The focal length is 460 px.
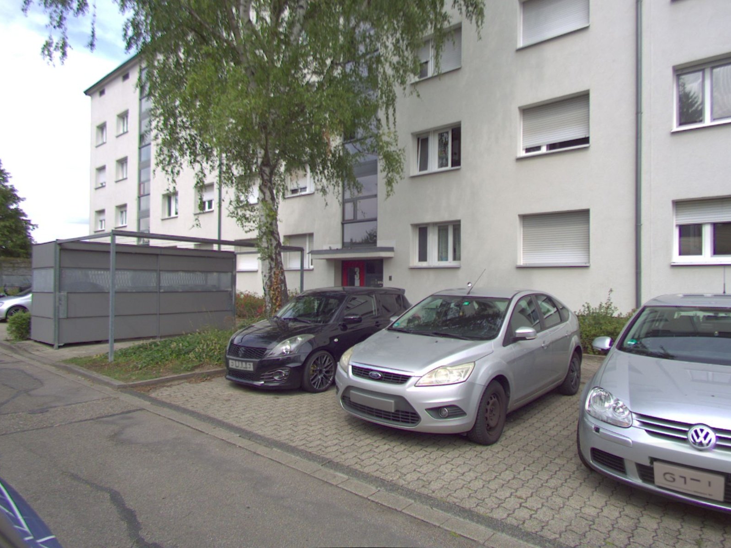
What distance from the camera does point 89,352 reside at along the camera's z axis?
9656mm

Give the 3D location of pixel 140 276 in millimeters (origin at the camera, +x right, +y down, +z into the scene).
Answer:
(-5554, 52, 11322)

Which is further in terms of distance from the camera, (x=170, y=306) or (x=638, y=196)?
(x=170, y=306)

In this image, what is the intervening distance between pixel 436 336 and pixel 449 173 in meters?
8.92

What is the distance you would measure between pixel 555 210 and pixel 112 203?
2711 cm

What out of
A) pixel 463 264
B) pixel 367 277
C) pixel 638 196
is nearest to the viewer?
pixel 638 196

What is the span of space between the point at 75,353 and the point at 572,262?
449 inches

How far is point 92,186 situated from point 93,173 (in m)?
0.87

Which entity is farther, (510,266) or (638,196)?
(510,266)

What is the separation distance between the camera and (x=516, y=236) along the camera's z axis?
11.7 metres

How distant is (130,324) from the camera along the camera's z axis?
1112 cm

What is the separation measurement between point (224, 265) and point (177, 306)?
1755 mm

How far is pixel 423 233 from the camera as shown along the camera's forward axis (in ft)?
47.0

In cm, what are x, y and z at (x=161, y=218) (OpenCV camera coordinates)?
(-1088, -292, 2451)

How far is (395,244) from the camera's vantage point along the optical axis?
14.3 meters

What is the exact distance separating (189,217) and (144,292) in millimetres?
11970

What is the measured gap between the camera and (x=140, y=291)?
11321 mm

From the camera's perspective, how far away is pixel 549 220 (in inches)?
453

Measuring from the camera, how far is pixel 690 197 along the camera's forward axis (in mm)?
9384

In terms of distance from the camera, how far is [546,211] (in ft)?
37.0

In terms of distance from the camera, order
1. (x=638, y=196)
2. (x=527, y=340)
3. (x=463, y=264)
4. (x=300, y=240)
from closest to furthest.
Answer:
1. (x=527, y=340)
2. (x=638, y=196)
3. (x=463, y=264)
4. (x=300, y=240)

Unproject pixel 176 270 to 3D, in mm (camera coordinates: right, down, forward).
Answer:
(-4915, -90, 11929)

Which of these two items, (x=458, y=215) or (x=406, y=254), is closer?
(x=458, y=215)
